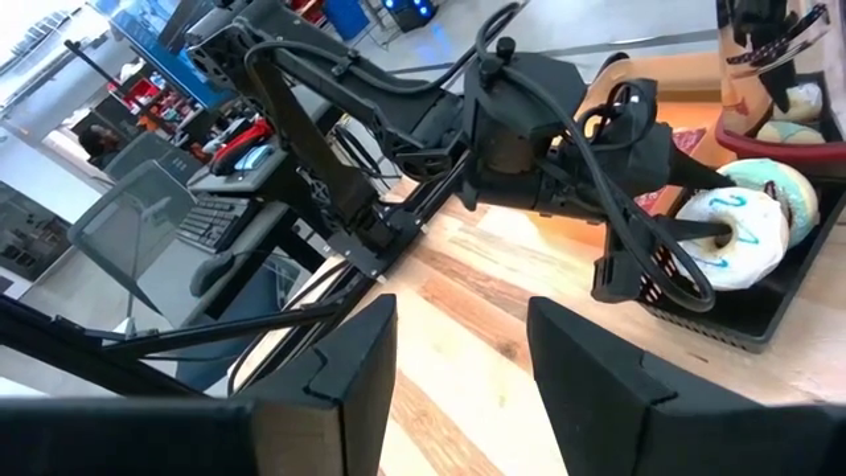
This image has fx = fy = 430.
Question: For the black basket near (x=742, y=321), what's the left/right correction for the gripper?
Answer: 23.4 centimetres to the right.

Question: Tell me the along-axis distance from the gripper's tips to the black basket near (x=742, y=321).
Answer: 18.9 centimetres.

